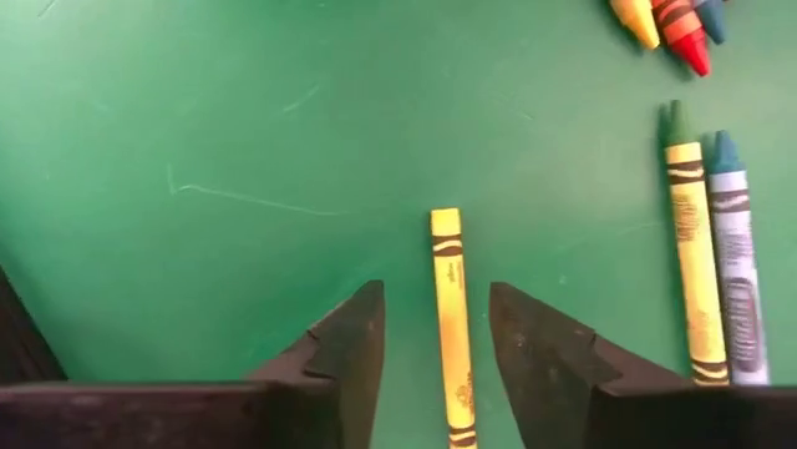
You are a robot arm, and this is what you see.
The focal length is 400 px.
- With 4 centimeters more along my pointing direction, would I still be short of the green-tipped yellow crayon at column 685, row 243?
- No.
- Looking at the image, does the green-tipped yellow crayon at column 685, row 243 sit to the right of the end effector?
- Yes.
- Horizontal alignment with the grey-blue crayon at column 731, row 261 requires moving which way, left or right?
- I'm going with right.
